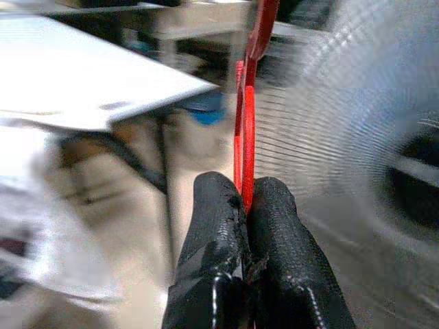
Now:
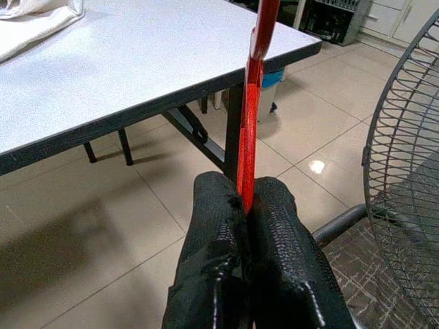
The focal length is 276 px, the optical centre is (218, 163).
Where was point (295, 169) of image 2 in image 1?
hidden
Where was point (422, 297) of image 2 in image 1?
hidden
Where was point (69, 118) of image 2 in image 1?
[11, 141]
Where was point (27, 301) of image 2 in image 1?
out of view
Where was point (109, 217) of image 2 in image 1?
hidden
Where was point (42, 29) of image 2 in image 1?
out of view
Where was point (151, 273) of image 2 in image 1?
[109, 309]
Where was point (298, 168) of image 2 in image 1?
hidden
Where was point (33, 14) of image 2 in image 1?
out of view
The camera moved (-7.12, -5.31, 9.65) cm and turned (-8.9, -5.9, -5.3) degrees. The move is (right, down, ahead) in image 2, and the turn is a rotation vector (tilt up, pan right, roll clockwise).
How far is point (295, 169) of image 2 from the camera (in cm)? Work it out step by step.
In image 1: hidden, so can't triangulate
Depth by eye ≈ 115.6 cm
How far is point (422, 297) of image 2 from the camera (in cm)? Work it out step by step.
In image 1: hidden, so can't triangulate
Depth by eye ≈ 37.3 cm
